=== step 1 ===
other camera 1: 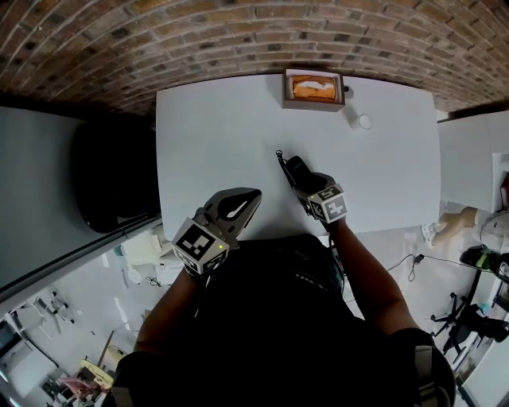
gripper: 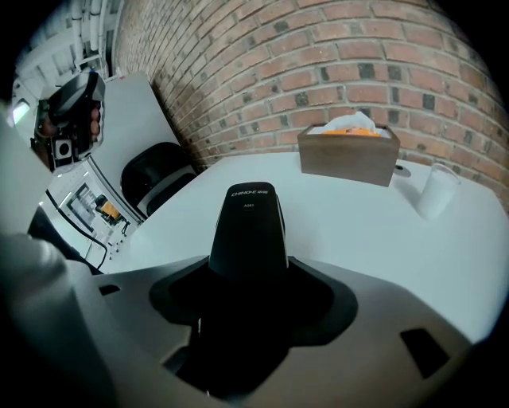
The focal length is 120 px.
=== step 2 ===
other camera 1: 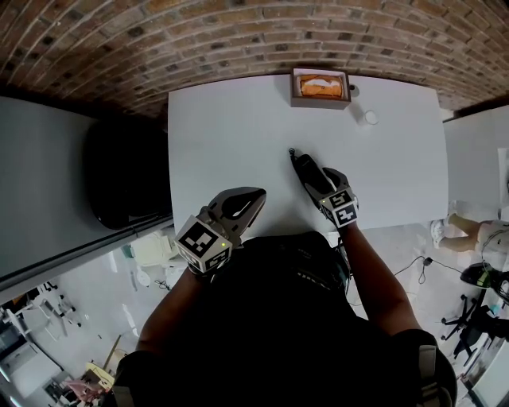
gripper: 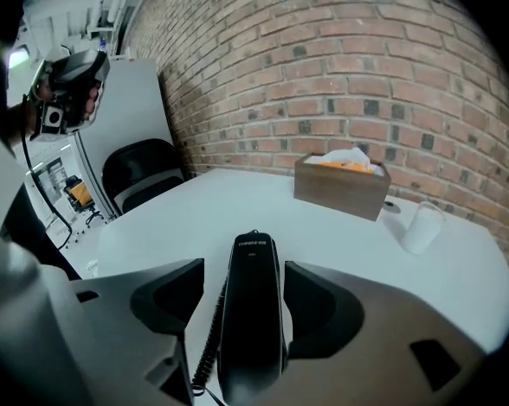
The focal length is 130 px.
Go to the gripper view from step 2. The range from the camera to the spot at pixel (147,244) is 24.3 centimetres.
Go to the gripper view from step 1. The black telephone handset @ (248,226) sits 10.0 centimetres from the camera.
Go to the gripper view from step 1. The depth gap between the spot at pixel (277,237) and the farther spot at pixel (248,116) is 31.9 centimetres.
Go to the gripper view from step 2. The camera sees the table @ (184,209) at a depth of 35.9 centimetres.
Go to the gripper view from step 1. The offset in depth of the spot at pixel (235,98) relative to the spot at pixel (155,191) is -21.0 centimetres.
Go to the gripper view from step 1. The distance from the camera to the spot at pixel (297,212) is 21.1 centimetres.
